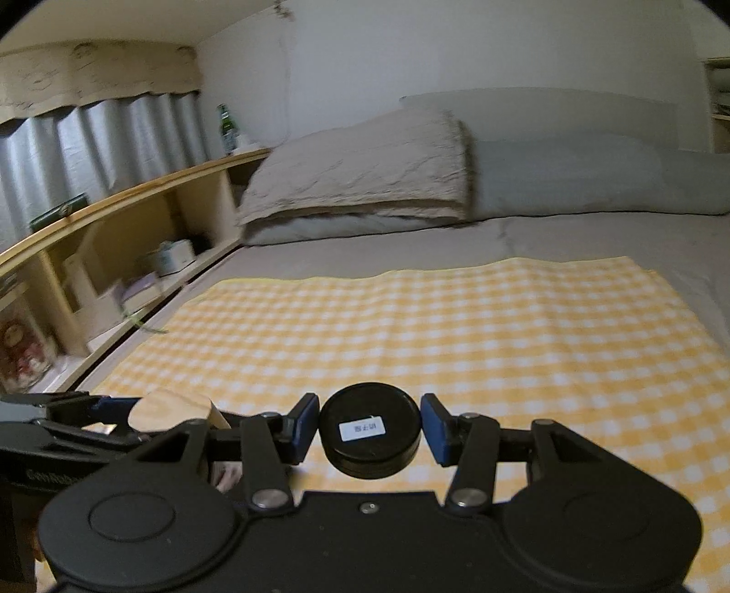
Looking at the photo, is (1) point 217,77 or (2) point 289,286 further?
(1) point 217,77

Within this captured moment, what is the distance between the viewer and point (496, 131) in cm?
102.7

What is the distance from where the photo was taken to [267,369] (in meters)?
0.49

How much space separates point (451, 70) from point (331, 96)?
464 millimetres

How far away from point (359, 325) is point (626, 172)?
0.93 m

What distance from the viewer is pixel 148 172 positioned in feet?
3.25

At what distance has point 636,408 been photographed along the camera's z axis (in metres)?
0.27

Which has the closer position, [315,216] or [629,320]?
[629,320]

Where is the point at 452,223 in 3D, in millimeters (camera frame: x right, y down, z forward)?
(219, -258, 897)

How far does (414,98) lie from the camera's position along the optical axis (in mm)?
1043

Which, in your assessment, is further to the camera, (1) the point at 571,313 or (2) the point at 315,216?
(2) the point at 315,216

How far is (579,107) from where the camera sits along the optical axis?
2.953 ft

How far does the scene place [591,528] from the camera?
40mm

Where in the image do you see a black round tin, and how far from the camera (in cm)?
(371, 431), 12.3 cm

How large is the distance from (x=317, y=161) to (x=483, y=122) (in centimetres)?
61.1

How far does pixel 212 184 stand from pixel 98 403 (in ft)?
3.38

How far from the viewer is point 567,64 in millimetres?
832

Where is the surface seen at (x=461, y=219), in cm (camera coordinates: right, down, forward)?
(23.7, -26.1, 86.4)
